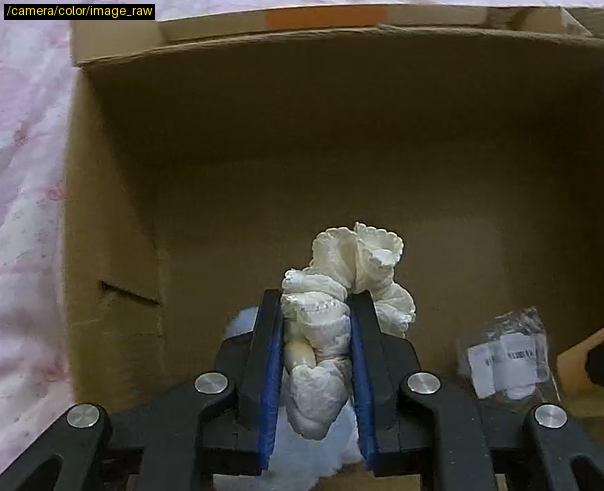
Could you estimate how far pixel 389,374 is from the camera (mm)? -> 88 millimetres
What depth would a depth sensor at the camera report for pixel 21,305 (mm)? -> 227 millimetres
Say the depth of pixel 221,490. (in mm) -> 142 millimetres
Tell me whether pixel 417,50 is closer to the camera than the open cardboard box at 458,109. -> yep
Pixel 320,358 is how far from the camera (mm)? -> 106 millimetres
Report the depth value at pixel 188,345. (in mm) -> 216 millimetres
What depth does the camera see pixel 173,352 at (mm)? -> 215 millimetres
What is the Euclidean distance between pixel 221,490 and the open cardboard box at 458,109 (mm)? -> 217 millimetres
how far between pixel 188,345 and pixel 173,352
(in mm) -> 9 millimetres
